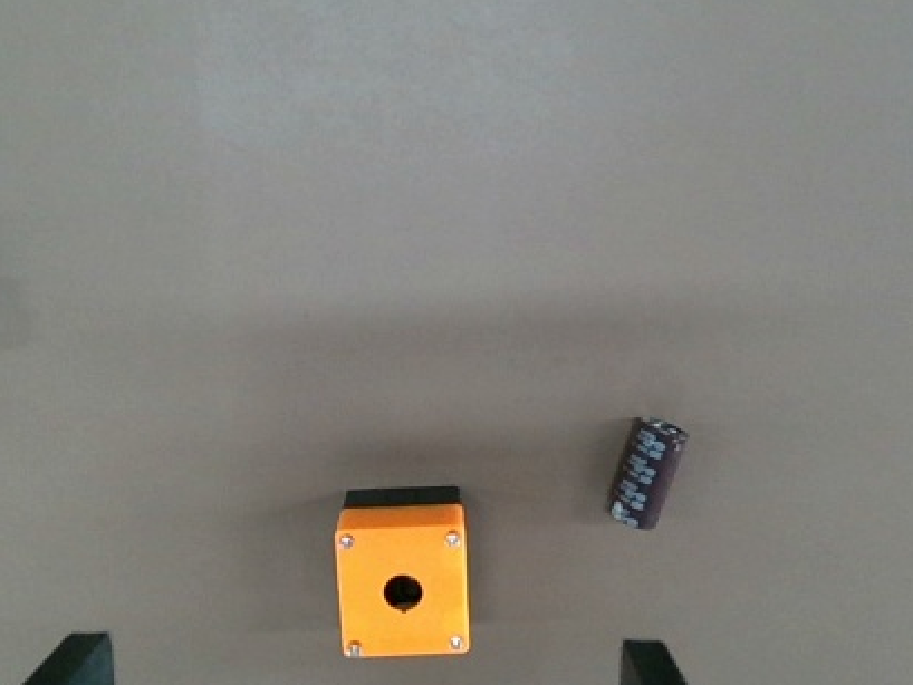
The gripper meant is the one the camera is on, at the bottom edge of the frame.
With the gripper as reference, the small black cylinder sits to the right.
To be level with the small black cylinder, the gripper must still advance 34.0 cm.
